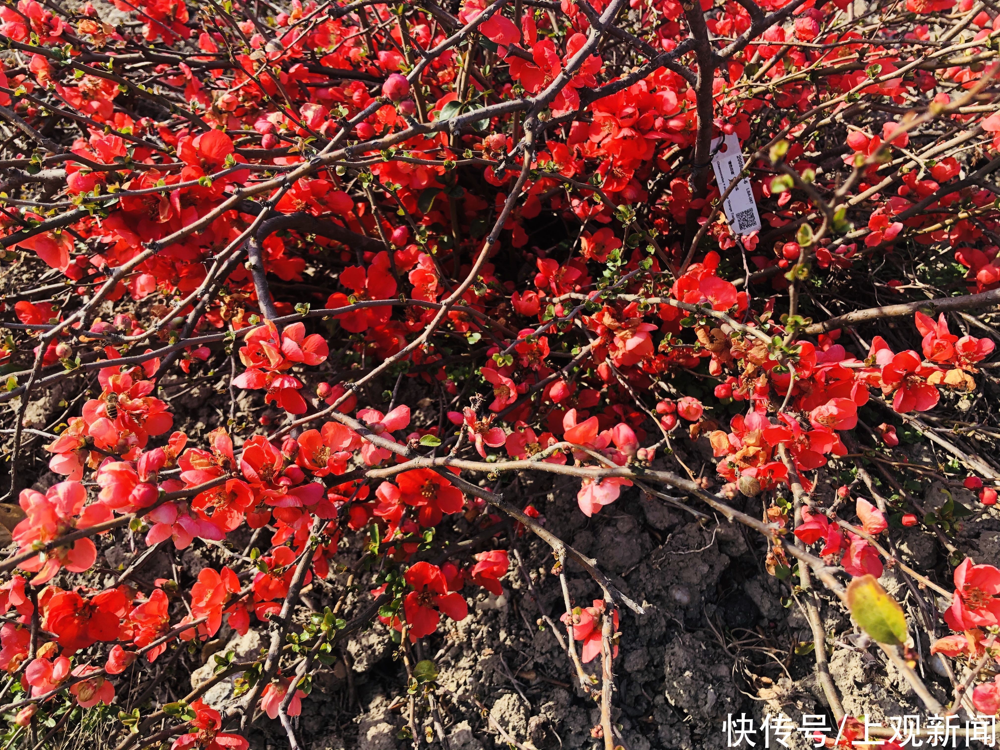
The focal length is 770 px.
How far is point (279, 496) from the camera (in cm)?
39.7
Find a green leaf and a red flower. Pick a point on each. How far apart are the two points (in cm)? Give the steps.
Green leaf: at (876, 611), depth: about 25.2 cm
Red flower: at (55, 526), depth: about 32.8 cm
Difference in the image plane: about 31.3 cm
Depth difference = 32.8 - 25.2 = 7.6 cm
Total distance = sqrt(difference in the image plane^2 + depth difference^2) = sqrt(31.3^2 + 7.6^2) = 32.2 cm
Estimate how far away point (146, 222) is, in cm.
45.4
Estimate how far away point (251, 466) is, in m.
0.398
